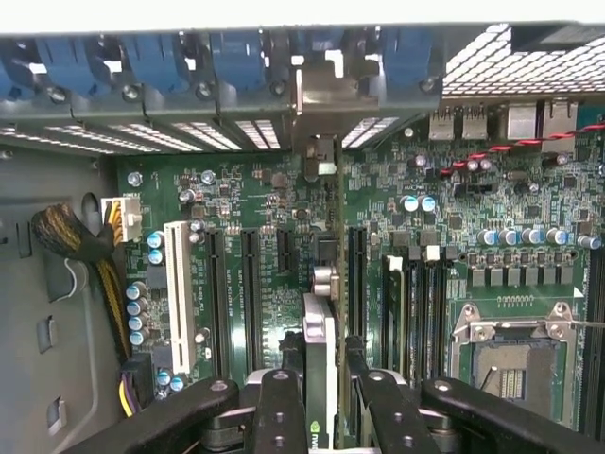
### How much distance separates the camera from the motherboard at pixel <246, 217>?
8.4 inches

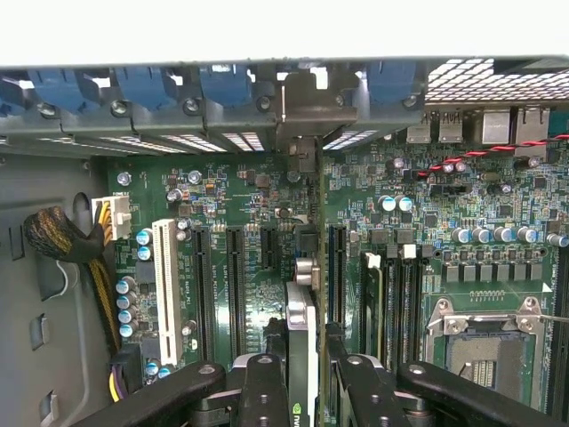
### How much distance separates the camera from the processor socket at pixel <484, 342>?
8.6 inches

